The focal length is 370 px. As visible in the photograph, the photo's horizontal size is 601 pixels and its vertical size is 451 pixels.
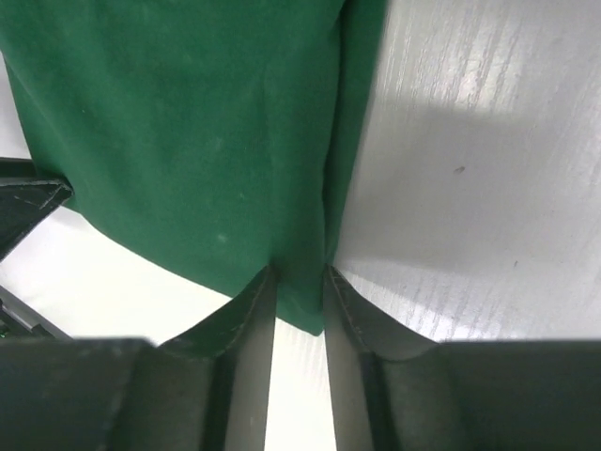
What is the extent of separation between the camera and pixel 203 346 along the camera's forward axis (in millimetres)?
73

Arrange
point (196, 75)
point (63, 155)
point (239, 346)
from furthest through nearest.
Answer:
point (63, 155)
point (196, 75)
point (239, 346)

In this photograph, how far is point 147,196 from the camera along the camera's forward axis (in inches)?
7.21

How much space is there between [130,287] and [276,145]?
18.3 centimetres

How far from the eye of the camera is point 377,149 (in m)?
0.130

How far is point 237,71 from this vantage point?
0.133m

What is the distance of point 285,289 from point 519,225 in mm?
90

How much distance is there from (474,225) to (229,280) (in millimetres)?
111

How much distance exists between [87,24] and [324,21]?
116 millimetres

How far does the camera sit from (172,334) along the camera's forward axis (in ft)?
0.833

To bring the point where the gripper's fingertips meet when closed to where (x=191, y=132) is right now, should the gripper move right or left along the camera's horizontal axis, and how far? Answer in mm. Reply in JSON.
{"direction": "left", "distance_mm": 45}

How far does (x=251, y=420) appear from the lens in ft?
0.302

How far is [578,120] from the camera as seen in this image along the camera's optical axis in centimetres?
10.0

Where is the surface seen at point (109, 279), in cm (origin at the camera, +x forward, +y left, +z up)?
(26.9, 14.1, -3.9)

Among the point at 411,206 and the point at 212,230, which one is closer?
the point at 411,206

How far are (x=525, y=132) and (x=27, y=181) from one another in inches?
9.86

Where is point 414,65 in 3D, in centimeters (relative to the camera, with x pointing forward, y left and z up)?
(11.4, -3.5, 4.9)

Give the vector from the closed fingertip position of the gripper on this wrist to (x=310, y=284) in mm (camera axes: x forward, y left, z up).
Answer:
(3, -5, -6)

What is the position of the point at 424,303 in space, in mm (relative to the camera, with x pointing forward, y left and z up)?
(144, -48, -30)

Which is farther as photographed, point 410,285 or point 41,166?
point 41,166

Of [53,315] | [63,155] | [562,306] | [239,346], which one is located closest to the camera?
[239,346]

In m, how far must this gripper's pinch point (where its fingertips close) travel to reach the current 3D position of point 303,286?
0.008

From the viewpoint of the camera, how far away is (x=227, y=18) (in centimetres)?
12.6

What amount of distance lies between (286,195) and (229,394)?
0.082 metres

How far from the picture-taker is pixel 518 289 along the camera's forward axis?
0.408 feet

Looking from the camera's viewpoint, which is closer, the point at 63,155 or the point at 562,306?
the point at 562,306

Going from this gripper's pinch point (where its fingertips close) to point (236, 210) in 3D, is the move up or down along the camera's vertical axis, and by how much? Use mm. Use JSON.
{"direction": "up", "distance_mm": 24}
